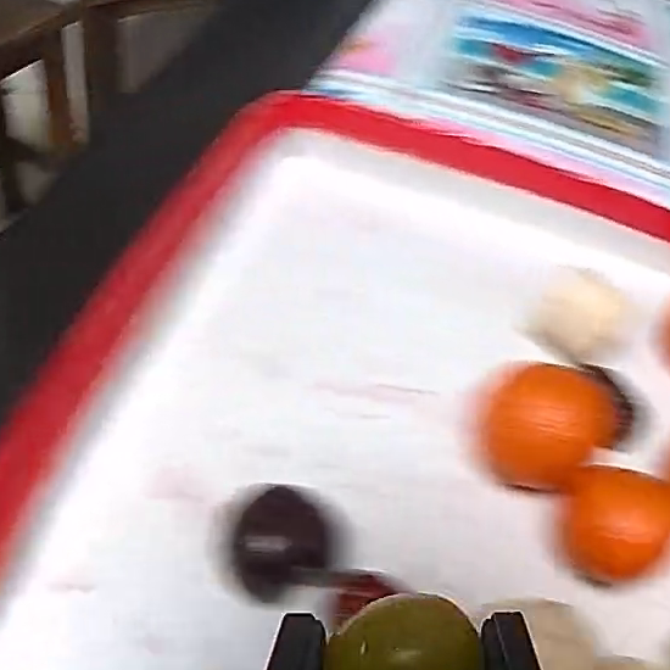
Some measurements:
In camera coordinates, the orange at [542, 420] has a depth of 19 cm.
The span of the orange at [542, 420] from edge to edge is 4 cm.
By my estimate, the red-rimmed white tray at [312, 316] is 24 cm from the camera.
